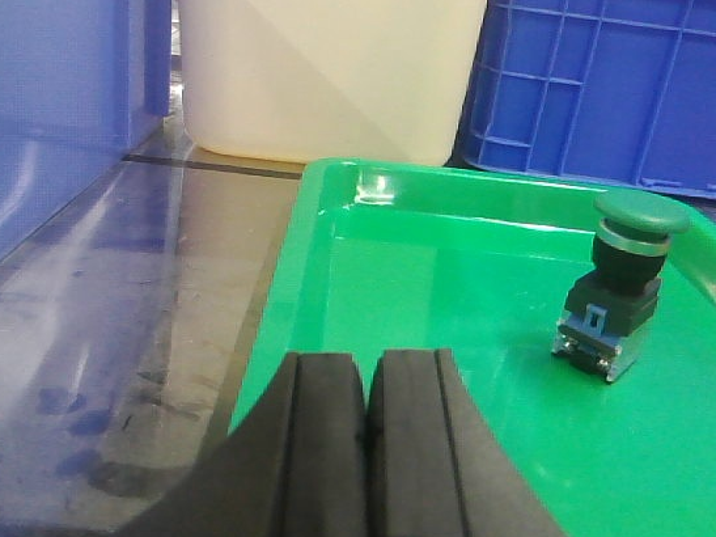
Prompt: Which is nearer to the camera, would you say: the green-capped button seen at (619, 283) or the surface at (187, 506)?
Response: the surface at (187, 506)

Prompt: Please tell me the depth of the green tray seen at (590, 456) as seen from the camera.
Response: 23.7 cm

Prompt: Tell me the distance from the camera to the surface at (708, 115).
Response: 51.7 cm

